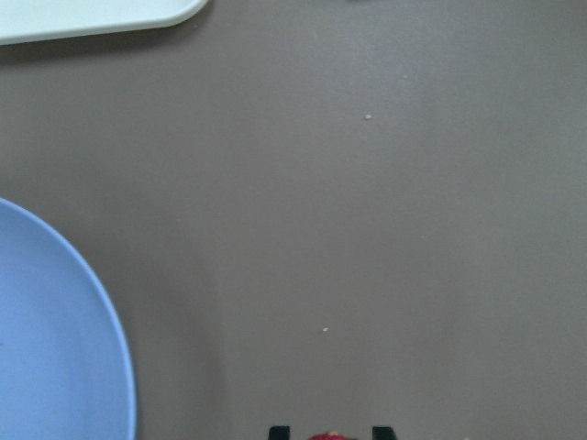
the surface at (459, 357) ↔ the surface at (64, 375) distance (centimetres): 20.7
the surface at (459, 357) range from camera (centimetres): 21.7
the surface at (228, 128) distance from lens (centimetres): 24.2
